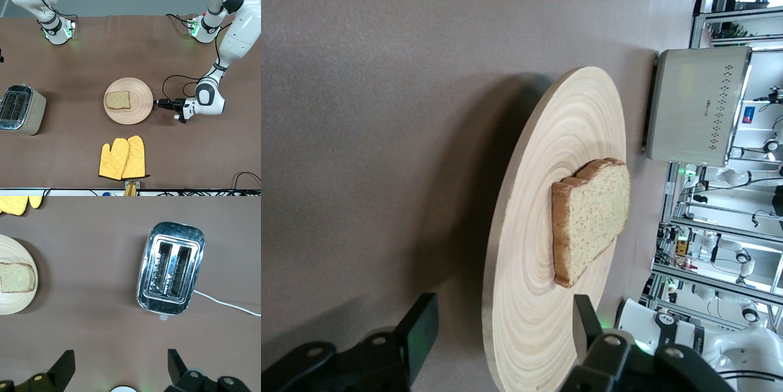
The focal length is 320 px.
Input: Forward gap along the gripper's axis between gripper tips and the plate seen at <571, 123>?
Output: 13.0cm ahead.
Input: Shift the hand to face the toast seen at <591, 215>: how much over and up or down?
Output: Needs 8.2cm right and 2.9cm up to point at the toast seen at <591, 215>.
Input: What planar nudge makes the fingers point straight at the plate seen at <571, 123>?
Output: Shift it 5.2cm right and 12.0cm up.
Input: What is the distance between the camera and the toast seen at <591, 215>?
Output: Approximately 33.9cm.
